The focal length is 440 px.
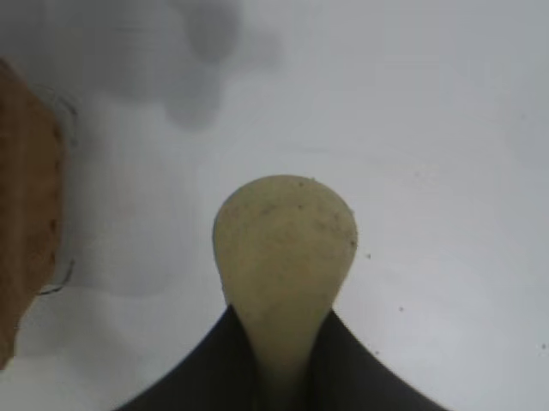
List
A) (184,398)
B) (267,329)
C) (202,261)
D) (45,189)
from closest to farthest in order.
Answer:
(184,398) → (267,329) → (45,189) → (202,261)

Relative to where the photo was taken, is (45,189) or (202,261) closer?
(45,189)

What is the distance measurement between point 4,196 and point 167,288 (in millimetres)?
128

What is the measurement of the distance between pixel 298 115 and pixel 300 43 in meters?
0.05

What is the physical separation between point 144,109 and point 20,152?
0.10m

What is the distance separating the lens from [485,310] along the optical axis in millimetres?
307

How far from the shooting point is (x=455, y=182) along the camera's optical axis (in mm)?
302

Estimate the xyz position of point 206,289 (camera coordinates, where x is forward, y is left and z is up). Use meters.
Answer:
(0.316, 0.051, -0.067)

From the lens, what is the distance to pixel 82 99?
31.0 centimetres

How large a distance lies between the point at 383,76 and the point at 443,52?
0.04 m

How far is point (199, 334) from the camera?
318 mm

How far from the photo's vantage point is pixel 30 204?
0.24m

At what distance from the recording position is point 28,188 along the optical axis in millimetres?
240

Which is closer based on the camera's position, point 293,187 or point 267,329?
point 267,329

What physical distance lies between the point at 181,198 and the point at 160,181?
0.062 feet

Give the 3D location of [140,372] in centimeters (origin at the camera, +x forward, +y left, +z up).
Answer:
(32.1, 9.9, -12.8)

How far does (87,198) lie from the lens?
0.32 meters

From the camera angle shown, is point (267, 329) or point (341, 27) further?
point (341, 27)

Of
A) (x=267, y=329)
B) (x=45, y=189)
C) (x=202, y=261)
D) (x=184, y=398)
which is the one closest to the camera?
(x=184, y=398)

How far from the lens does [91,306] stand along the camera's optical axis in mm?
320

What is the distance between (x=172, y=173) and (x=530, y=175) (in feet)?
0.80

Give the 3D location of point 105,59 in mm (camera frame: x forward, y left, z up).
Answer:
(307, 119, 95)

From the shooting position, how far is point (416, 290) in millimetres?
308
